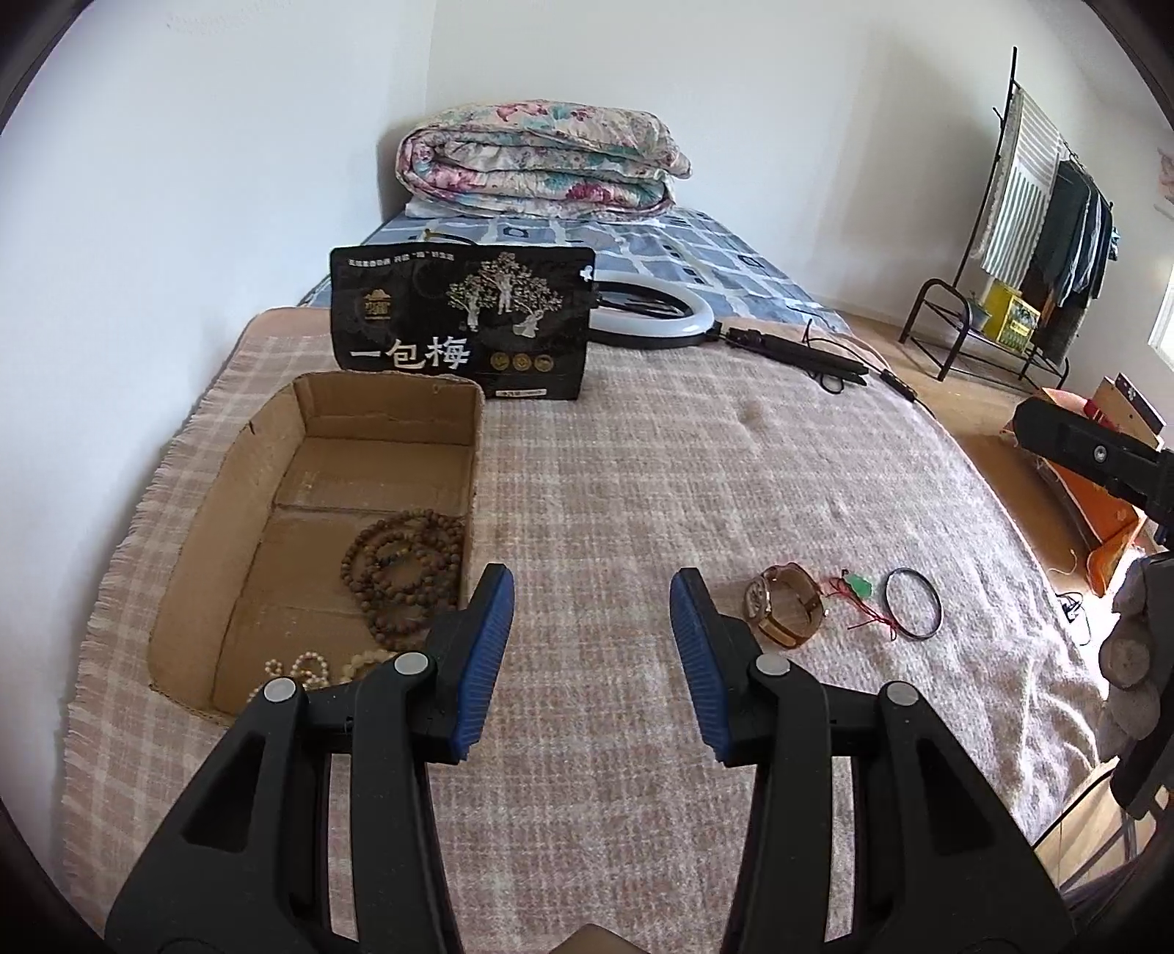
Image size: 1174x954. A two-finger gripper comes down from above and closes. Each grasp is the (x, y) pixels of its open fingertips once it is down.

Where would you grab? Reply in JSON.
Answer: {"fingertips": [[744, 570], [824, 644]]}

